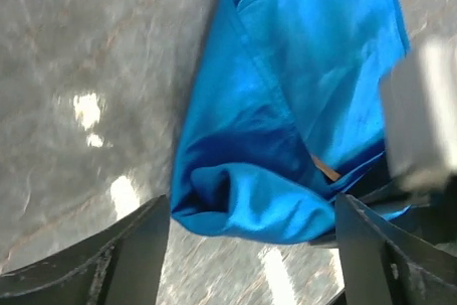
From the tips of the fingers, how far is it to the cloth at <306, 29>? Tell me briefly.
0.158 metres, roughly.

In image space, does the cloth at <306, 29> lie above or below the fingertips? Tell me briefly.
In the image, the cloth at <306, 29> is above the fingertips.

